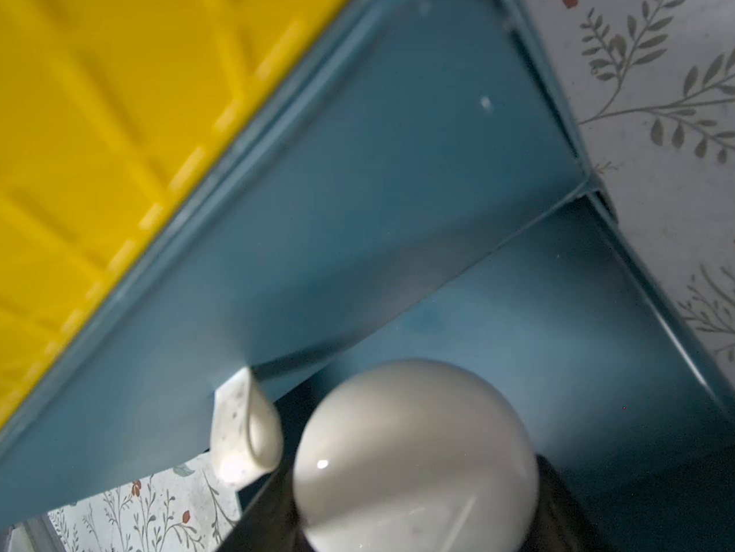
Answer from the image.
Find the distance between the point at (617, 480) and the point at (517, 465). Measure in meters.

0.098 meters.

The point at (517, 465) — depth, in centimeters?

7.4 centimeters.

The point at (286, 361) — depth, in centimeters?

10.4 centimeters.

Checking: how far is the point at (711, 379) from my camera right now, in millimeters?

121 millimeters.

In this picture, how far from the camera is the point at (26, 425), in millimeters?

75 millimeters.

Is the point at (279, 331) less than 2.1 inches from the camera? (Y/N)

N.

